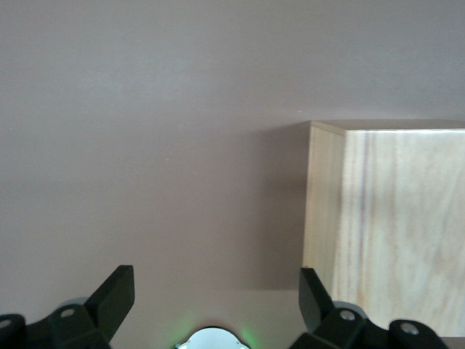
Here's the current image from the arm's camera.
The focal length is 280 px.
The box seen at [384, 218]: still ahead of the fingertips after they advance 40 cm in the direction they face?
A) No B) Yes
A
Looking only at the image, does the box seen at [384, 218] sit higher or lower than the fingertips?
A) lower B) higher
B
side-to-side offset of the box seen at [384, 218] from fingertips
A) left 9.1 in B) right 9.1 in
B
